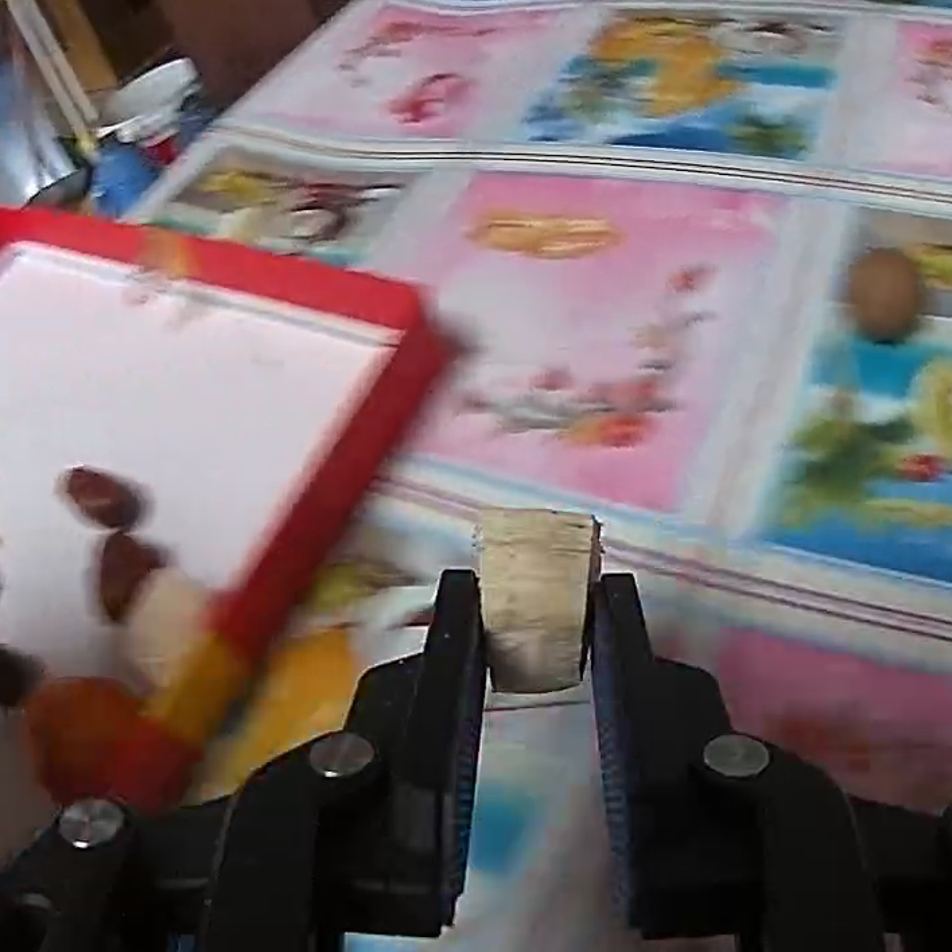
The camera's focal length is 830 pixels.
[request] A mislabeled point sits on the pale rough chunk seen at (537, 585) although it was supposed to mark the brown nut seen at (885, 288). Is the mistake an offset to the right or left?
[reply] left
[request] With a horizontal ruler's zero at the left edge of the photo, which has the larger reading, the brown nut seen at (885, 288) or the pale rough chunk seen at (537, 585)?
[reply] the brown nut
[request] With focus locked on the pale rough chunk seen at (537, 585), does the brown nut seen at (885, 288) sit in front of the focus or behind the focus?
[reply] behind the focus
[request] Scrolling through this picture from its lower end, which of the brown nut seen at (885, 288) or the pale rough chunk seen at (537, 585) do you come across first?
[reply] the pale rough chunk
